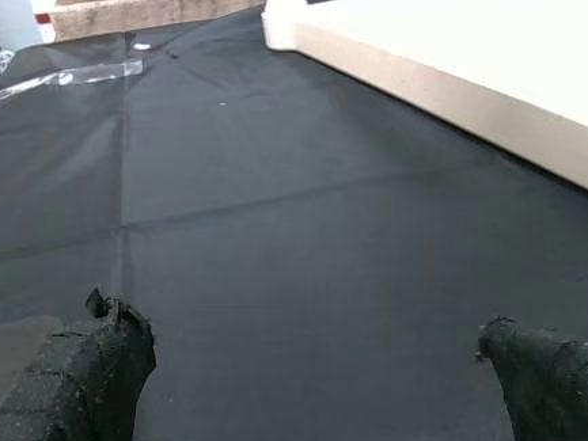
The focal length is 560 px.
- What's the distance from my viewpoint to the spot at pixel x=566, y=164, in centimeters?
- In this image, the depth of the spot at pixel x=566, y=164 is roughly 30.4 centimeters.
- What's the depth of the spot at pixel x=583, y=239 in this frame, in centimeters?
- The depth of the spot at pixel x=583, y=239 is 25.6 centimeters.
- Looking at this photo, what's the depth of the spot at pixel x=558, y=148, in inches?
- The spot at pixel x=558, y=148 has a depth from the camera of 12.1 inches.
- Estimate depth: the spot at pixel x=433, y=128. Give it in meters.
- Seen from the camera, the spot at pixel x=433, y=128 lies at a depth of 0.386 meters.
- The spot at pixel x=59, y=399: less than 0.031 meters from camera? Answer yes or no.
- no
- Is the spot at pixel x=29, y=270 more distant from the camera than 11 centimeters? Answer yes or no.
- yes
